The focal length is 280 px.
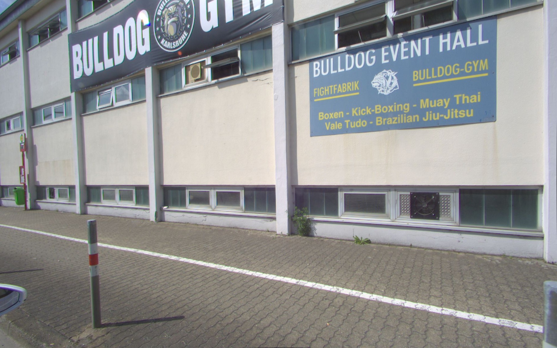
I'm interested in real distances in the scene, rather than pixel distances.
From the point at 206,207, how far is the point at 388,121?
4758 millimetres

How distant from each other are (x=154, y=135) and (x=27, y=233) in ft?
12.6

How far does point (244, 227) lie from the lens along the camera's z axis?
6657mm

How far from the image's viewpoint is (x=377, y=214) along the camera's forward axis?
5.20 m

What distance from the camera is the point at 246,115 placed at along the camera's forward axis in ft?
21.5

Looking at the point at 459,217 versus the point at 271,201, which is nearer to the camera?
the point at 459,217

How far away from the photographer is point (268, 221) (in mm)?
6316

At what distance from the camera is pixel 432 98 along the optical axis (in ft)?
15.1

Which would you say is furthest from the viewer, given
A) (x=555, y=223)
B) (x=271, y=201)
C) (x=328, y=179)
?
(x=271, y=201)

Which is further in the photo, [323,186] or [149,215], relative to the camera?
[149,215]

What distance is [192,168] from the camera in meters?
7.51

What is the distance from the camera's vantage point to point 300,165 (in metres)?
5.89

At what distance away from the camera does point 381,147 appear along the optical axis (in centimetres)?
509

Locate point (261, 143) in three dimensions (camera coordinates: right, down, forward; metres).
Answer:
(-0.39, -0.76, 6.39)

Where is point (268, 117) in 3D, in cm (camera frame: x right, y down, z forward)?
(-24, -130, 625)

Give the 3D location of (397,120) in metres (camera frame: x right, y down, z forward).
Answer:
(2.03, -0.97, 4.89)

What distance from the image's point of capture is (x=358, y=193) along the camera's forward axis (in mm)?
5342

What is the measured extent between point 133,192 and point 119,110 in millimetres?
2563

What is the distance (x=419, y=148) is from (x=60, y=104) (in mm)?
13019

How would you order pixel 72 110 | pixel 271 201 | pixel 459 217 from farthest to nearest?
pixel 72 110 → pixel 271 201 → pixel 459 217

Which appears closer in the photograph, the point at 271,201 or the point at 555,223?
the point at 555,223

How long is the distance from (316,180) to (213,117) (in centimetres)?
313

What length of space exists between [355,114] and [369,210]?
1731 mm
